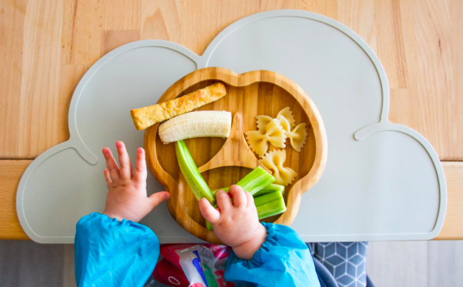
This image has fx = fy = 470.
(1) How far from the camera would you say the yellow bread crust is? Measure in cm.
Solution: It's roughly 48.7 centimetres from the lens.
(2) Give the 3D distance separating the bamboo plate at (237, 148) and the cloud-shaped placemat at (285, 45). Measure in cm.
Solution: Somewhere around 13.7 centimetres.
(3) Measure how far the yellow bread crust at (176, 105) and the banana piece at (196, 125) are from each other. Measure in cm.
Solution: About 2.9 centimetres, straight-line.
(4) I need the actual distance from pixel (180, 12) to pixel (309, 68), not the on-screen one. Measure in cm.
Solution: About 16.3 centimetres apart.
(5) Estimate depth: pixel (56, 151). Measure in cm.
Solution: Pixel (56, 151) sits about 52.1 centimetres away.
(6) Depth of pixel (309, 68) from the viewer? Measure in cm.
Solution: Depth: 53.3 centimetres.
(7) From where this photo was taken, how far away is the banana piece at (196, 125)? Measure in cm.
Solution: The banana piece at (196, 125) sits about 48.5 centimetres away.
